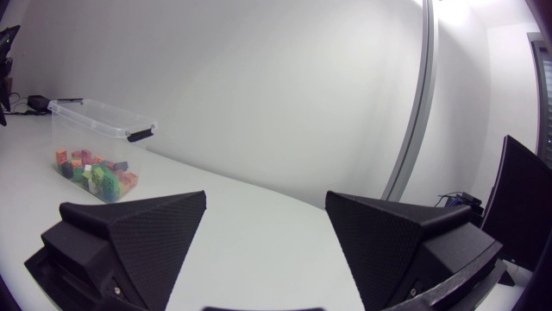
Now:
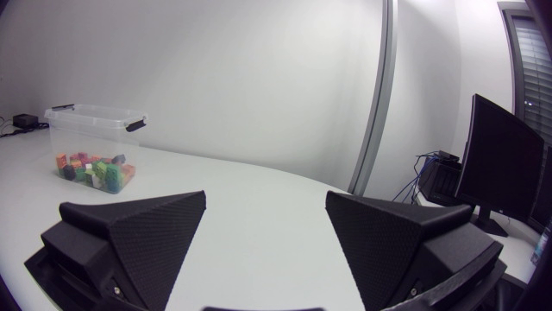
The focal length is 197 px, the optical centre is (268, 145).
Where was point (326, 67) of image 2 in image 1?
[358, 93]
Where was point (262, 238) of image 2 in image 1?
[263, 284]
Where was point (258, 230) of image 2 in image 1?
[260, 273]
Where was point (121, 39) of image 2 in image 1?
[144, 36]
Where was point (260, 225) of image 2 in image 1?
[263, 266]
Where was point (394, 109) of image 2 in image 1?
[422, 144]
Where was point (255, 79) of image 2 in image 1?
[281, 98]
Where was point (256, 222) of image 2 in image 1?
[260, 262]
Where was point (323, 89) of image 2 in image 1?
[353, 116]
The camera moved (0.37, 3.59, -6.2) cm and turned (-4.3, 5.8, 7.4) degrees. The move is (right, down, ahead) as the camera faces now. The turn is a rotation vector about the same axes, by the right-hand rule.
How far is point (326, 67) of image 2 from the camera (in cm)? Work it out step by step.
In image 1: (358, 93)
Lens distortion: too large to triangulate
Depth by eye ≈ 79.7 cm
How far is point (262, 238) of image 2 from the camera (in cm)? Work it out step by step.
In image 1: (263, 284)
Lens distortion: too large to triangulate
Depth by eye ≈ 36.1 cm
